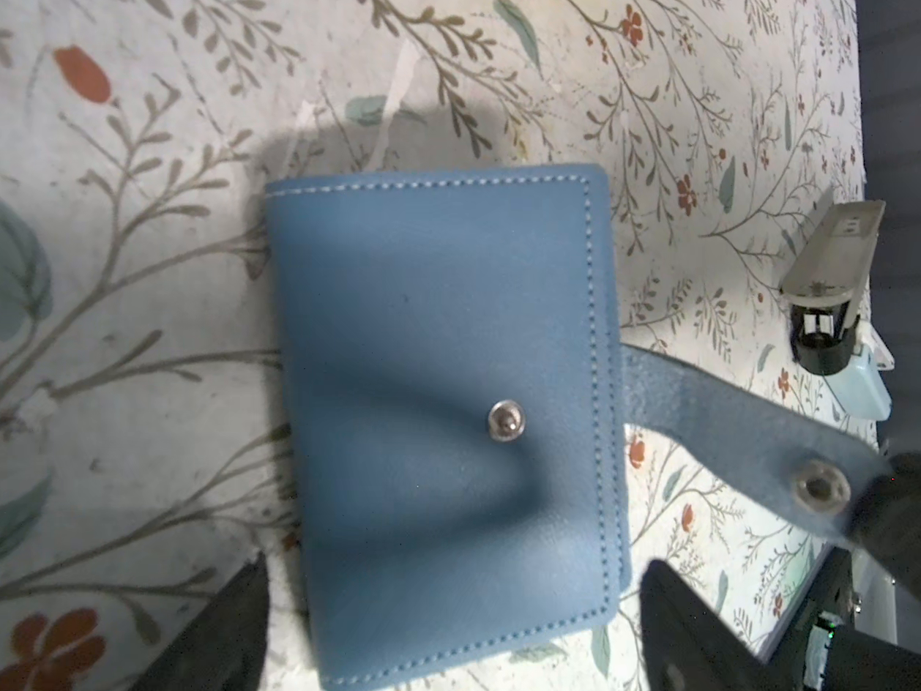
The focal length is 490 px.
Q1. From the snap stud near (506, 419), is the gripper toward the left or right edge of the image?
A1. left

Q2. Which way in the image should the gripper move, vertically, to close in on the snap stud near (506, 419)? Reply with up or down.
A2. up

Q3. which way vertically in the image should the gripper go to back away from the blue card holder near (449, 401), down or up?
A3. down

